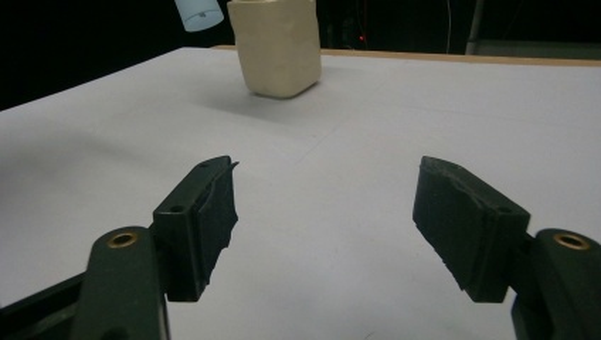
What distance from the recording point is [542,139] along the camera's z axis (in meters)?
0.237

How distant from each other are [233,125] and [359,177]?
0.531ft

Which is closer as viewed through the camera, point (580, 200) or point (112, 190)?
point (580, 200)

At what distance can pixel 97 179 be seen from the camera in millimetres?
274

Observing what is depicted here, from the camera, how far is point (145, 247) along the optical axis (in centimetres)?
6.5

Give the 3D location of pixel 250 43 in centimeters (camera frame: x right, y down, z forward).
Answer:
(-5.5, -14.0, 33.9)

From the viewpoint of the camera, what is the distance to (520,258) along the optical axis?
0.220 ft

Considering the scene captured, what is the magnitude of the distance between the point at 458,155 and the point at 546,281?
19.5cm

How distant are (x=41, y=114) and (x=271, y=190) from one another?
42.1 centimetres

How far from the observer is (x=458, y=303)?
0.143 m

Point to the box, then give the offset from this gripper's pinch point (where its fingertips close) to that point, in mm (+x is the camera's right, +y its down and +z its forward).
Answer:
(278, 46), offset (-32, -138, 213)

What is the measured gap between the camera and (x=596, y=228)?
6.52 inches

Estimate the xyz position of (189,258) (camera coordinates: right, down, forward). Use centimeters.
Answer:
(-2.6, 2.1, 7.2)

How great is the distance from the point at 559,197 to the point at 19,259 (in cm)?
34.7

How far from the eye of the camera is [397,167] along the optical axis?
0.761 ft

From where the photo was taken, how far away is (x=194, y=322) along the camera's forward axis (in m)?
0.152

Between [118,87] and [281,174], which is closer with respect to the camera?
[281,174]
